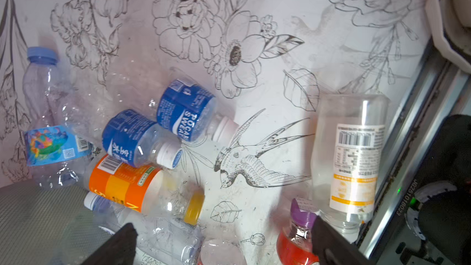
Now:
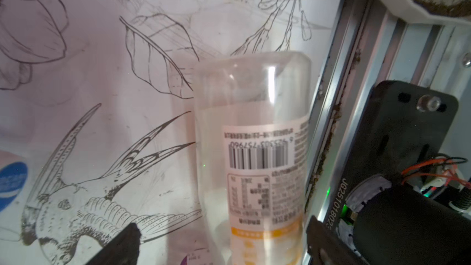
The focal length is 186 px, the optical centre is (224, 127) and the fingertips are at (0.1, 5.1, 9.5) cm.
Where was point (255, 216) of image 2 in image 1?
[348, 169]
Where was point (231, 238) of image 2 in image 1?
[332, 180]
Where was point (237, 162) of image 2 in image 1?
[342, 140]
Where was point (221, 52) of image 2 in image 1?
[333, 88]
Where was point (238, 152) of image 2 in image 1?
[344, 136]
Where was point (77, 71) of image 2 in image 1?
[259, 92]
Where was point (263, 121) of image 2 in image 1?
[359, 123]
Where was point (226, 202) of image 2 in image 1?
[332, 161]
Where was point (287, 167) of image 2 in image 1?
[369, 147]
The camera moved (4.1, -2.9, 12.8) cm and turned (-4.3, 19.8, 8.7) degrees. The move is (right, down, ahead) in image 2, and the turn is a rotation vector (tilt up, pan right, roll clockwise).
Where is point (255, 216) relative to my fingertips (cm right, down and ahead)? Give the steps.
In image 1: (348, 169)
Lens distortion: small
Without the rotation = (348, 169) rotated by (4.3, -19.8, -8.7) degrees = (272, 138)
Shift in y = 138 - 216 = -78 px
Pixels from centre = 138 - 127 = 11 px
Depth = (focal length * move down - pixels from centre * move ahead) / shift = (186 * (-2.9) - 11 * 12.8) / (-78) = (-539.4 - 140.8) / (-78) = -680.2 / (-78) = 8.7 cm
Right of the camera ≈ 1.4 cm
Down from the camera ≈ 3.9 cm
Offset = (right, down, depth) - fingertips = (1.4, 3.9, 8.7) - (0.1, 5.1, 9.5) = (1.3, -1.2, -0.8) cm
If I closed now, would that point be between the fingertips? maybe
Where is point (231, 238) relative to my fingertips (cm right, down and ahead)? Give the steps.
In image 1: (332, 180)
Lens distortion: small
Without the rotation = (332, 180) rotated by (4.3, -19.8, -8.7) degrees = (262, 149)
Shift in y = 149 - 238 = -89 px
Pixels from centre = 149 - 127 = 22 px
Depth = (focal length * move down - pixels from centre * move ahead) / shift = (186 * (-2.9) - 22 * 12.8) / (-89) = (-539.4 - 281.6) / (-89) = -821 / (-89) = 9.2 cm
Right of the camera ≈ 0.4 cm
Down from the camera ≈ 5.1 cm
Offset = (right, down, depth) - fingertips = (0.4, 5.1, 9.2) - (0.1, 5.1, 9.5) = (0.3, 0.0, -0.3) cm
If I closed now, would that point be between the fingertips? yes
